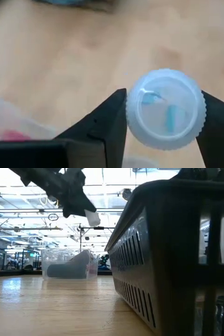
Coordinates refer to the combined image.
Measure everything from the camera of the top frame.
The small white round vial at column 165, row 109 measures 3.2 centimetres across.
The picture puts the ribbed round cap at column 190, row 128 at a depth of 7.9 centimetres.
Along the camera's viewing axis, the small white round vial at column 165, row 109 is 8.0 centimetres out.
